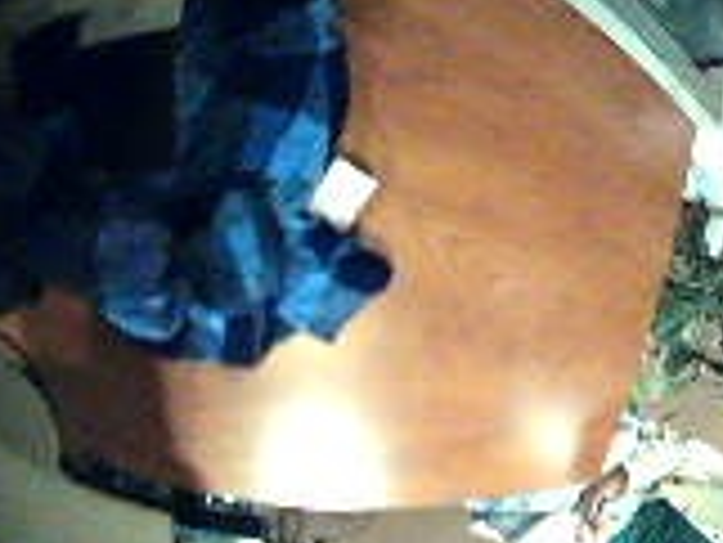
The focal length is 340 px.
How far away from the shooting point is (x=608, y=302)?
0.34 metres

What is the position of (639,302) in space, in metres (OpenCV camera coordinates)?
(0.363, 0.043, 0.342)

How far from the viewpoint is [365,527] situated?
3.809 feet

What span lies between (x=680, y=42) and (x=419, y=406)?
1172 mm

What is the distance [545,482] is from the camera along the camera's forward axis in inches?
14.11

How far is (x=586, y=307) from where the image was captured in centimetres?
33.2

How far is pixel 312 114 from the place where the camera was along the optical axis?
276mm

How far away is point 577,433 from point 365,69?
1.601ft

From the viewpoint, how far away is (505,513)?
0.51 metres

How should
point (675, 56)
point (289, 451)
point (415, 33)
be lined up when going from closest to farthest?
point (415, 33), point (289, 451), point (675, 56)

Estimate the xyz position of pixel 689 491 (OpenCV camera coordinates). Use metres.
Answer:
(0.732, 0.583, 0.456)

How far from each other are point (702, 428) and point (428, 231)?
10.061 feet

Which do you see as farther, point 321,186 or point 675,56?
point 675,56

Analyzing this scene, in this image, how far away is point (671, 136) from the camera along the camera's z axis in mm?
316

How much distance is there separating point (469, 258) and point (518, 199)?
0.08 meters

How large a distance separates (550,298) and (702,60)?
1.03 m

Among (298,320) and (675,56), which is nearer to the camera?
(298,320)

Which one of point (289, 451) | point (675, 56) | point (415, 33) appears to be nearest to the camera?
point (415, 33)

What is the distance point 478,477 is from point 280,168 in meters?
0.38

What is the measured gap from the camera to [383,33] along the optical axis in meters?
0.28

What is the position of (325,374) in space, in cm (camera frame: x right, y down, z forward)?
(-3.5, 9.0, 31.1)

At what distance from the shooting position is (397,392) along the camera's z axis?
0.32 meters

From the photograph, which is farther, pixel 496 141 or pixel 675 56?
pixel 675 56
